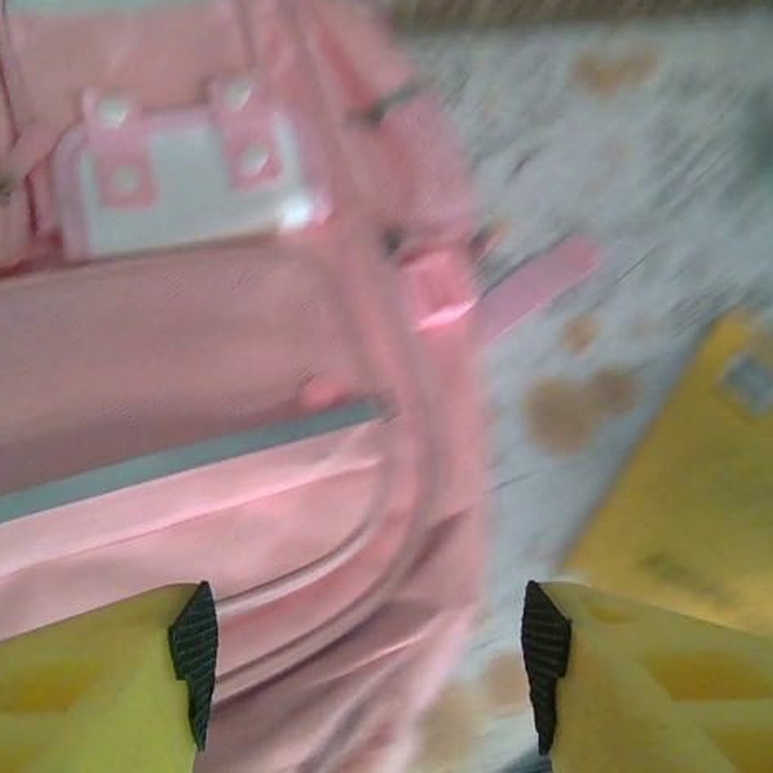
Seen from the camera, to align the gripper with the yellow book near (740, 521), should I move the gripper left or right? right
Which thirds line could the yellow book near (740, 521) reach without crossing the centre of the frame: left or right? right
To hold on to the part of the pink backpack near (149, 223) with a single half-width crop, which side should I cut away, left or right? right
